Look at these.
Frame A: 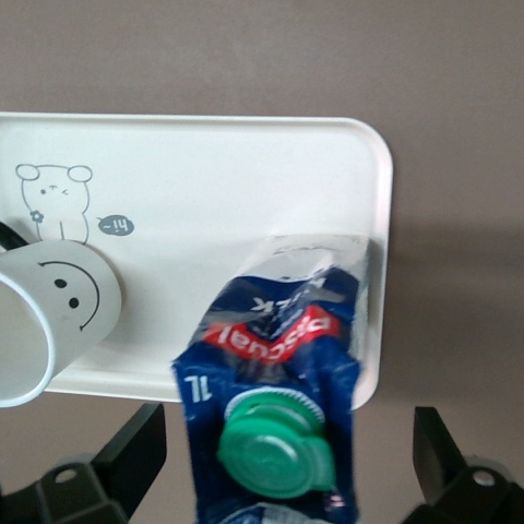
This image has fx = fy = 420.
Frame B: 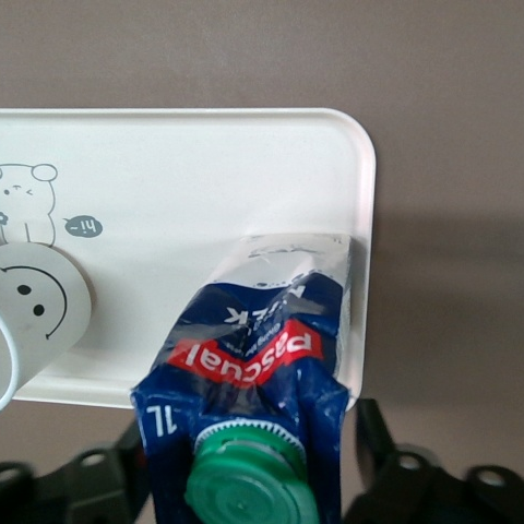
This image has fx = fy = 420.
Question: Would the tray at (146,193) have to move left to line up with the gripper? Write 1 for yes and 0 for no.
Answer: 0

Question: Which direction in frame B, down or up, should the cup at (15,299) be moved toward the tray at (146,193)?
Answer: up

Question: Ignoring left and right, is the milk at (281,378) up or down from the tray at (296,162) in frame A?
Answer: down

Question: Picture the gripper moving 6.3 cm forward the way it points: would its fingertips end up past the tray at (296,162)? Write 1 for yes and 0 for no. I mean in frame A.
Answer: 0

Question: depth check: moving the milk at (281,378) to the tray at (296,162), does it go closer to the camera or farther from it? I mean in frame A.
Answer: farther

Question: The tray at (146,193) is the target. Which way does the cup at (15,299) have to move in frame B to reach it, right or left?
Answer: right

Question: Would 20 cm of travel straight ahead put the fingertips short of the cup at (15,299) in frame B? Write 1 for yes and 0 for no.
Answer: 0

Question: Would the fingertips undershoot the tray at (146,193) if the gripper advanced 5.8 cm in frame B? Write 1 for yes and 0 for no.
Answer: 1

